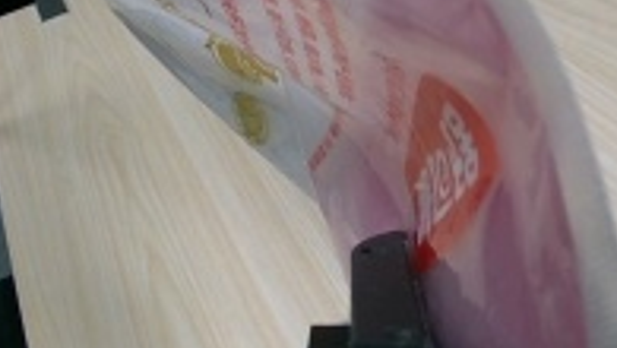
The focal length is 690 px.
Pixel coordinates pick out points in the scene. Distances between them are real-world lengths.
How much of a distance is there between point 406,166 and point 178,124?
1.089 ft

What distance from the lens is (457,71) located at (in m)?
0.076

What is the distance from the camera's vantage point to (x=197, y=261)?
0.339 meters

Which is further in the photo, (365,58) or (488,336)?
(365,58)

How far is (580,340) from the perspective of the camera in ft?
0.190

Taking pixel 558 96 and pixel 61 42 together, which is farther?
pixel 61 42

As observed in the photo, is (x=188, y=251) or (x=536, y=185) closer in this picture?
(x=536, y=185)

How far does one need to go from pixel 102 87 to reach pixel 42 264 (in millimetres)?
146

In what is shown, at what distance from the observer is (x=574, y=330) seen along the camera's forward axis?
0.193 feet

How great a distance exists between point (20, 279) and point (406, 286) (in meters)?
0.311

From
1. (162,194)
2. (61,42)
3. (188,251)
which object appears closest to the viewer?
(188,251)

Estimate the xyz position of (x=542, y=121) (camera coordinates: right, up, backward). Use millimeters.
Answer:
(21, 5, -61)

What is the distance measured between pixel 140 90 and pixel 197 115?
54mm

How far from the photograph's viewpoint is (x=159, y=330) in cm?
31.4

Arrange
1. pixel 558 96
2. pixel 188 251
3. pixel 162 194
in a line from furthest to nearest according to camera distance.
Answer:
1. pixel 162 194
2. pixel 188 251
3. pixel 558 96

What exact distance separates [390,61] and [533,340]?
4.2 cm

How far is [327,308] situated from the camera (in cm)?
30.2

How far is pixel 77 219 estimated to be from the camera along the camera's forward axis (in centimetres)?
37.9

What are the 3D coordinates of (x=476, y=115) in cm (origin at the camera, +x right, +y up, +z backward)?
(1.8, 0.6, -7.4)

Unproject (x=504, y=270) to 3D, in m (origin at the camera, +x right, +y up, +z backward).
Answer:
(0.021, -0.010, -0.070)

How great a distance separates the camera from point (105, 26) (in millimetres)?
520

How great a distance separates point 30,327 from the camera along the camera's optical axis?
0.332m

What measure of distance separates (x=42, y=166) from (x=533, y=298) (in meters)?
0.398
